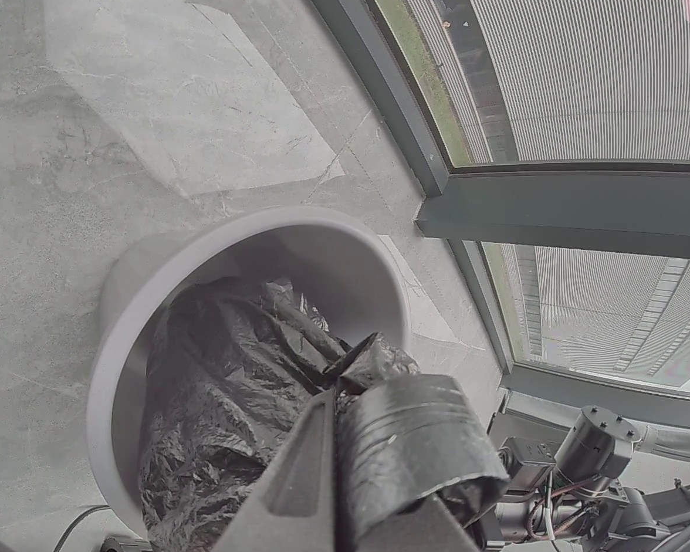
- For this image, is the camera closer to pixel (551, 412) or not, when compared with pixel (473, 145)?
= no
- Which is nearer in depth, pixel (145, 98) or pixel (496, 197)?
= pixel (145, 98)
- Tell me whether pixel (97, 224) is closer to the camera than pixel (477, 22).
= yes
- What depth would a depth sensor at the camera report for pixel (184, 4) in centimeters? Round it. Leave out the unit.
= 22
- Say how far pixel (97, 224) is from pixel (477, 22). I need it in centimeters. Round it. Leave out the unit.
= 58
